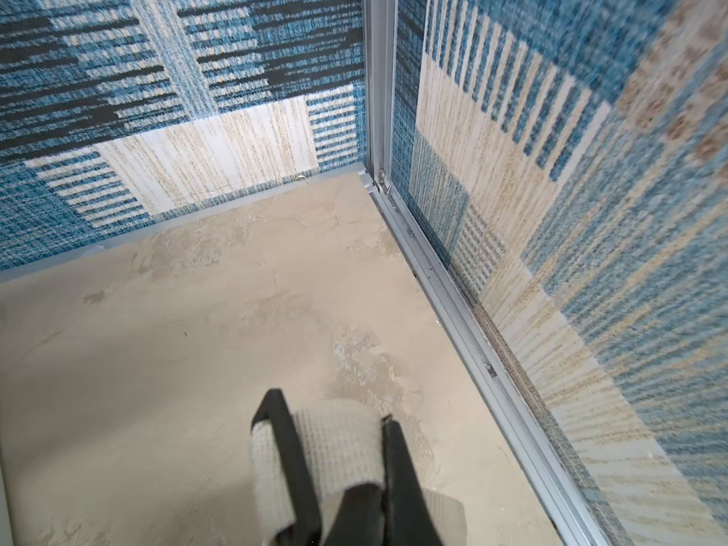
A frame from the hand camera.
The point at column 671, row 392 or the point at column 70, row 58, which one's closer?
point at column 671, row 392
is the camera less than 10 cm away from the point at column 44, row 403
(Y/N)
N
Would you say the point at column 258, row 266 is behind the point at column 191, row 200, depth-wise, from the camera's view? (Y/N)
N
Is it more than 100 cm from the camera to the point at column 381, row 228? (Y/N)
N
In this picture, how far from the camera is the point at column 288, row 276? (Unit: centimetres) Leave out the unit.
40.1
